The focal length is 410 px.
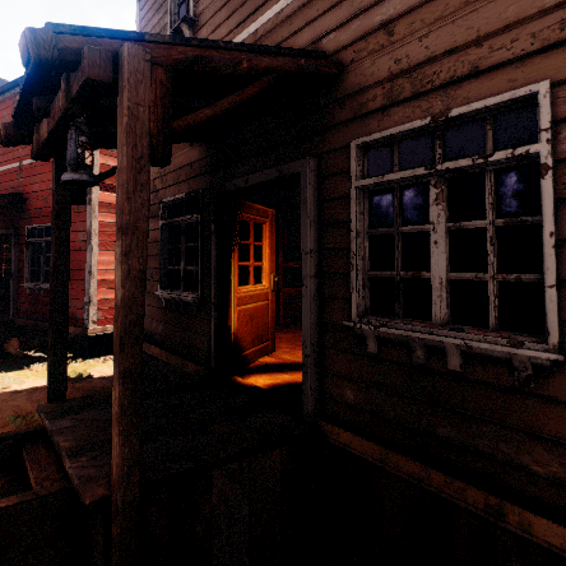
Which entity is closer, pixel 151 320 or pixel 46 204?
pixel 151 320

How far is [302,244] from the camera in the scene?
145 inches

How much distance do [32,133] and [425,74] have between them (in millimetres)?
3512

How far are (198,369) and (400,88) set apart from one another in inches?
157

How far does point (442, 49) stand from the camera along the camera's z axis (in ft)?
8.79

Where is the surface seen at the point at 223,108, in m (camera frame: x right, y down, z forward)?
(-0.41, -1.20, 2.68)

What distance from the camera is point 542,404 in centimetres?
242

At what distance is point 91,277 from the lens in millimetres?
8551

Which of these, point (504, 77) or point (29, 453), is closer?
point (504, 77)

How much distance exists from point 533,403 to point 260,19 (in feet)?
14.1

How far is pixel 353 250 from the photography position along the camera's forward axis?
10.9ft

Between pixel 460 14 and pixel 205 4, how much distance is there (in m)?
3.97

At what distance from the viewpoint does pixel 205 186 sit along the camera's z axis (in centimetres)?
526

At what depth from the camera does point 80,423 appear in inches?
138

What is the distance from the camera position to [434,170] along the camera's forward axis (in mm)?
2753

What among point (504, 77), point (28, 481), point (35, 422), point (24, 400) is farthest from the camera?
point (24, 400)

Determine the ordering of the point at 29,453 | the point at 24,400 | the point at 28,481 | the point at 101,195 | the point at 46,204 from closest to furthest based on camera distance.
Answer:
the point at 29,453 → the point at 28,481 → the point at 24,400 → the point at 101,195 → the point at 46,204

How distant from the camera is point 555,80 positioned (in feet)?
7.28

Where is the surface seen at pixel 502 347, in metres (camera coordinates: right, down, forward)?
(1.24, 0.35, 2.45)

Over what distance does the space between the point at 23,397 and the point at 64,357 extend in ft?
9.89

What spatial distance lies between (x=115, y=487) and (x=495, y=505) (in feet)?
7.09

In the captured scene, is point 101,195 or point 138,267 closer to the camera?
point 138,267

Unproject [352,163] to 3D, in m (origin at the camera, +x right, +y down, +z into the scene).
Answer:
(0.56, -0.98, 3.30)
